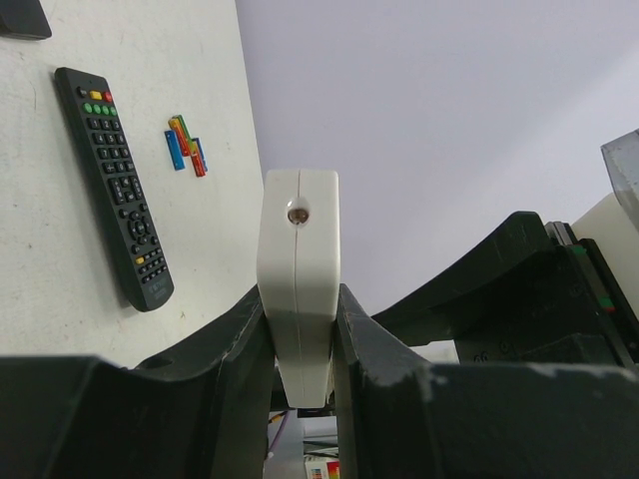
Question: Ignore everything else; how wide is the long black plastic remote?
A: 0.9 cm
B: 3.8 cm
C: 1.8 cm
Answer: B

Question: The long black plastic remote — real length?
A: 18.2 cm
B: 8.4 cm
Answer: A

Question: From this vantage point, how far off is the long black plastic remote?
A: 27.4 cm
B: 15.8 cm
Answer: A

